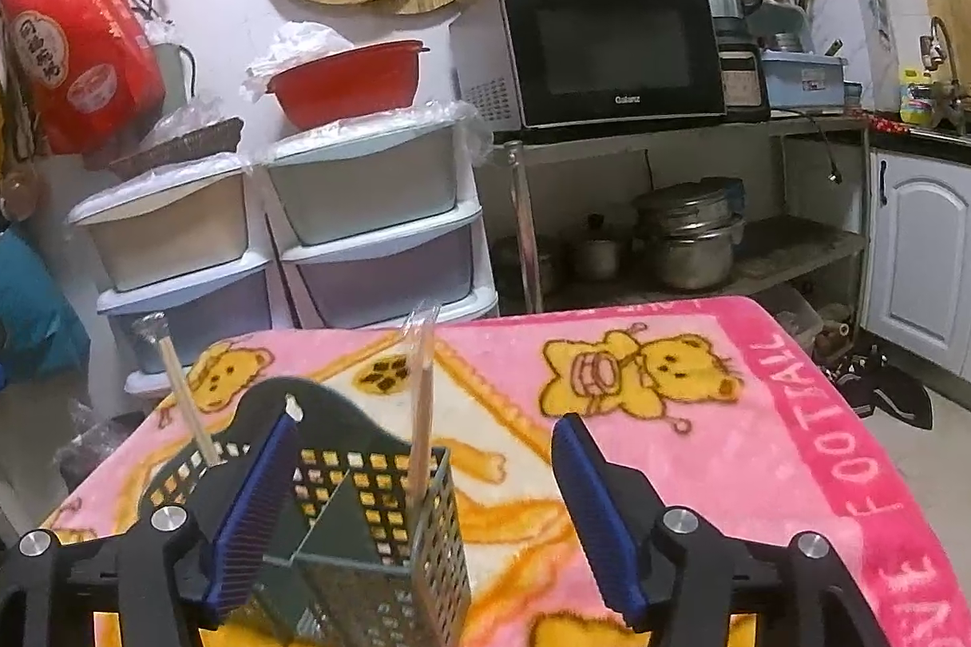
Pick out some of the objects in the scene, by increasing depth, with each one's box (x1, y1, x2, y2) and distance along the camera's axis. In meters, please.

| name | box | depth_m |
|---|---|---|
| plastic storage bin | [67, 154, 248, 292] | 0.722 |
| red plastic basin | [268, 40, 427, 129] | 0.736 |
| plastic storage bin | [267, 121, 457, 245] | 0.737 |
| plastic storage bin | [97, 252, 272, 373] | 0.782 |
| plastic storage bin | [282, 201, 482, 328] | 0.817 |
| stainless steel pot | [633, 178, 735, 238] | 0.861 |
| plastic storage bin | [762, 50, 846, 109] | 0.878 |
| stainless steel pot | [646, 218, 743, 292] | 0.886 |
| plastic storage bin | [754, 284, 823, 355] | 1.032 |
| stainless steel pot | [572, 214, 630, 282] | 1.052 |
| stainless steel pot | [491, 236, 566, 299] | 1.084 |

